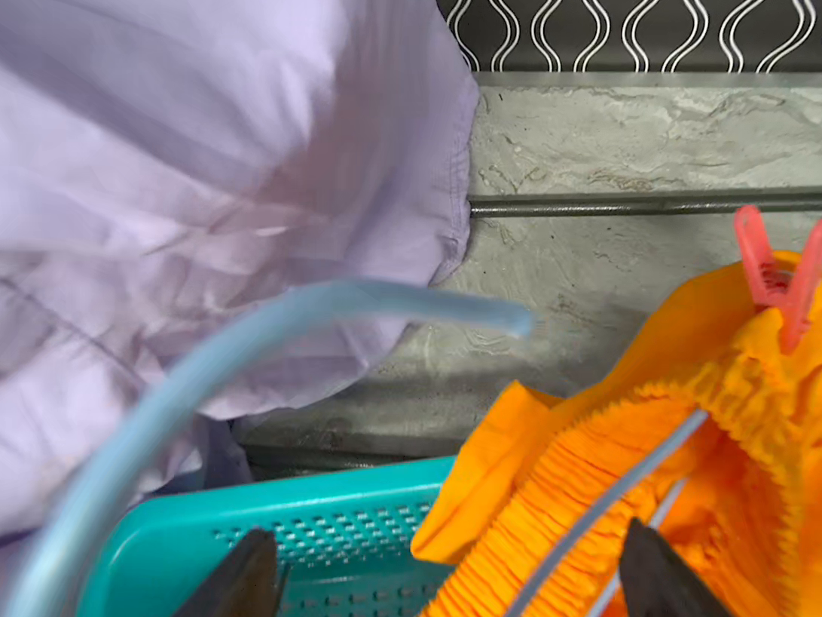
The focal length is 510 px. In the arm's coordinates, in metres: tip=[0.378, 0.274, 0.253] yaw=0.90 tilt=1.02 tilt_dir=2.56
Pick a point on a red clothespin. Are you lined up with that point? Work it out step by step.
Red clothespin: at (785, 291)
Spot straight below the gripper: (502, 582)
Error right in the image ~ 0.118 m
Error up in the image ~ 0.092 m
Image right, in the arm's axes = (cos(yaw), sin(yaw)) = (cos(0.90), sin(0.90)) = (0.622, 0.783)
Image up, in the arm's axes = (-sin(yaw), cos(yaw)) = (-0.783, 0.622)
Move = error right * image right + error up * image up = 0.118 * (0.622, 0.783) + 0.092 * (-0.783, 0.622) = (0.001, 0.150) m
Goal = tip + move = (0.378, 0.274) + (0.001, 0.150) = (0.379, 0.424) m
Length of the move = sqrt(0.001**2 + 0.150**2) = 0.150 m
Lined up (within 0.02 m)? 0.150 >= 0.02, so no
